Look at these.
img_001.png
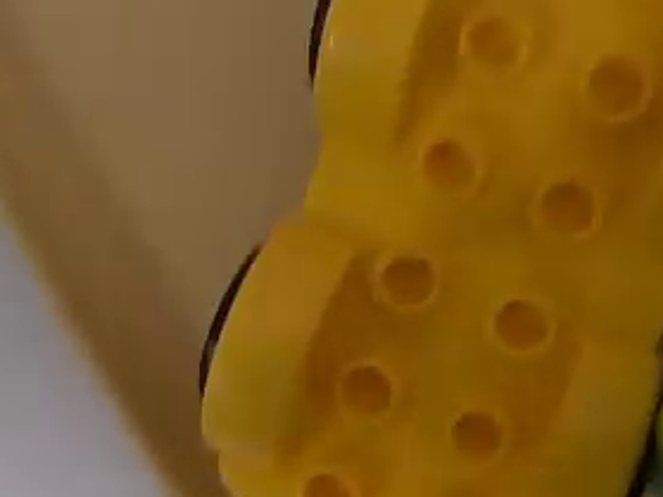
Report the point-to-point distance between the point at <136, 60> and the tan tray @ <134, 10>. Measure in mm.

Around 8 mm.

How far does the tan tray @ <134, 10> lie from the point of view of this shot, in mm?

That's 155 mm.

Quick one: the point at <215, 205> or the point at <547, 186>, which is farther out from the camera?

The point at <215, 205>, it's more distant.

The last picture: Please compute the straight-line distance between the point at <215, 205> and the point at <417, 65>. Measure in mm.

Around 49 mm.

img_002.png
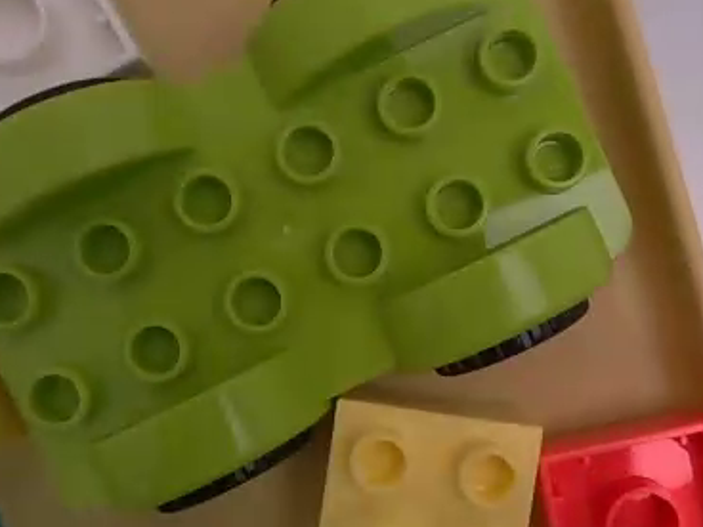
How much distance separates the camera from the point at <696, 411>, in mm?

Maybe 122 mm.

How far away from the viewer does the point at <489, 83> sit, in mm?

Roughly 109 mm.

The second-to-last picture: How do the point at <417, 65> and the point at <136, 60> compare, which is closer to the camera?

I'd say the point at <417, 65>.

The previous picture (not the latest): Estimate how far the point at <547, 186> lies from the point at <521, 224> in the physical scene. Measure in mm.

It's about 6 mm.

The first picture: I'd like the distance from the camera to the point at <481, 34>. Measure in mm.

That's 120 mm.

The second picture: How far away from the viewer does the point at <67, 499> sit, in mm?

It's roughly 112 mm from the lens.

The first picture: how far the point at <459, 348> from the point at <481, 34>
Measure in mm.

That's roughly 41 mm.

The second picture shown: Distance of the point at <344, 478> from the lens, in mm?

About 112 mm from the camera.

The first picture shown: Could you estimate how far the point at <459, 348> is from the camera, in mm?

It's 123 mm away.

